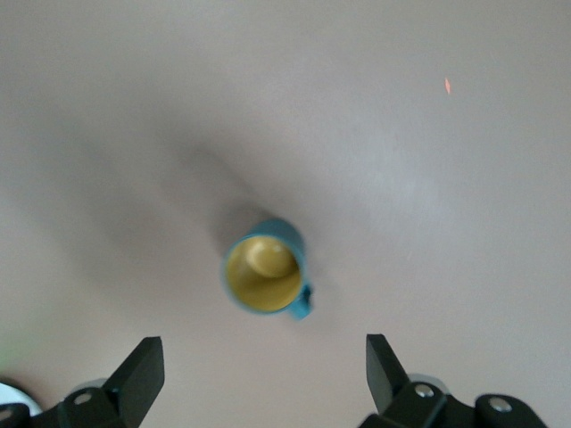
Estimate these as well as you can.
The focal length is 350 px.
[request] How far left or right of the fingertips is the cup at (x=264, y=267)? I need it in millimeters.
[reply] Left 14 mm.
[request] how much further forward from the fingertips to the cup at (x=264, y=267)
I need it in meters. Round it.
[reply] 0.24 m.
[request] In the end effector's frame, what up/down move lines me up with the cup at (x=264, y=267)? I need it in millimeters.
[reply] Down 30 mm.
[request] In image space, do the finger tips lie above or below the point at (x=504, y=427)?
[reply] Above.
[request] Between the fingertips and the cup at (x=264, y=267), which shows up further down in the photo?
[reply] The fingertips.
